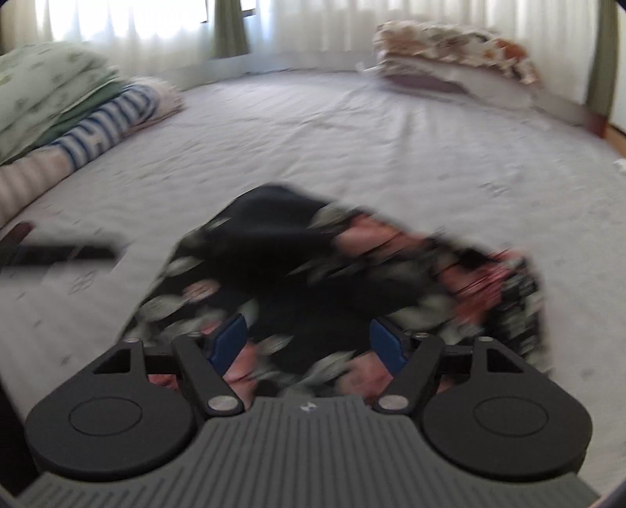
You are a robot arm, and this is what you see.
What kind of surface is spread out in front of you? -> A bed with a pale cover
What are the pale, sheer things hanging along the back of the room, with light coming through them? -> Curtains
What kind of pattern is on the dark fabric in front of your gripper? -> Floral
Which one is closer up, pixel [310, 109] or pixel [431, 274]? -> pixel [431, 274]
i need the depth for the spot at pixel [282, 242] -> 24.8 cm
